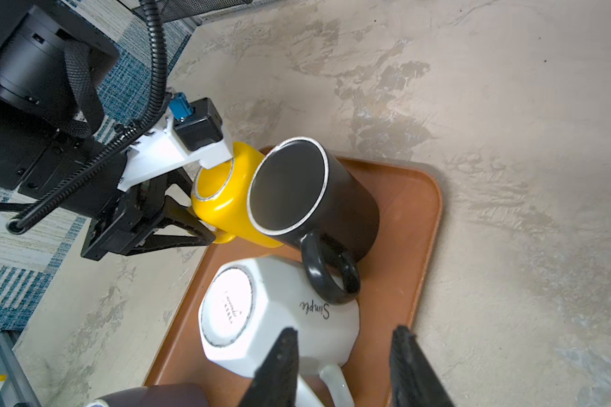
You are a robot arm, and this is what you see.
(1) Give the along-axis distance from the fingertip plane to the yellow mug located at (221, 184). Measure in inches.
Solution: 7.5
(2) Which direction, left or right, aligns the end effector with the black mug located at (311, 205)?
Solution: left
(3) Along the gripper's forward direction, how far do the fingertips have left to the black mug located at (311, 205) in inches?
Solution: 5.0
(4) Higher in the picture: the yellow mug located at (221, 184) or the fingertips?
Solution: the yellow mug located at (221, 184)
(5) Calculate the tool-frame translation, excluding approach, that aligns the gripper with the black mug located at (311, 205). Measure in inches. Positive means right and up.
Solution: [-0.9, -1.4]
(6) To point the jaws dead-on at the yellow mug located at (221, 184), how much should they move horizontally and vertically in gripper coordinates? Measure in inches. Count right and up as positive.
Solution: [-4.3, -2.1]
